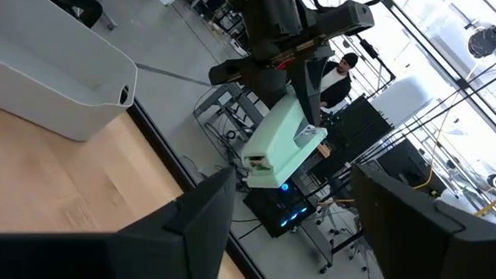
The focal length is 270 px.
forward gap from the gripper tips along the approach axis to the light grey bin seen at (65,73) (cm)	31.1
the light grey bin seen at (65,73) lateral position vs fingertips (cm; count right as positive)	-31.4
